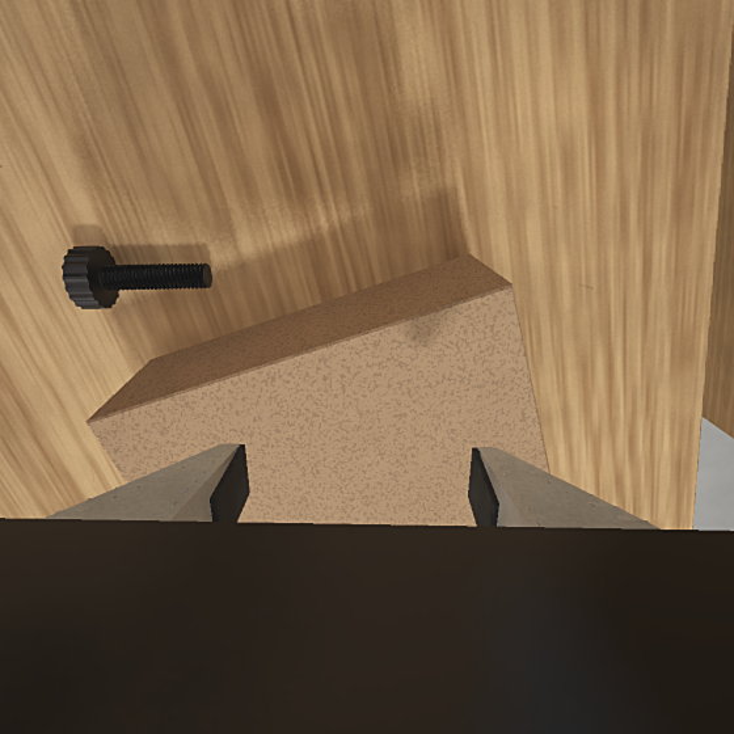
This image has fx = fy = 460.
If I'm looking through this camera, how far away is the bolt at (102, 278) (centimeters)? Return JSON.
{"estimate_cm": 17.4}
Which is nearer to the camera, would you say: the spot at (138, 347) or the spot at (371, 4)? Return JSON.
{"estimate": "spot at (371, 4)"}
In three-dimensional space, how far apart are the box at (346, 401) and the bolt at (102, 278) (centimeters)? Return JSON.
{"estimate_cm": 10.6}
Range to the box at (346, 401) (centimeters)? Return JSON.
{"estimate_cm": 15.3}
The spot at (488, 91) — depth (centimeters)? Return JSON.
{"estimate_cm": 16.7}
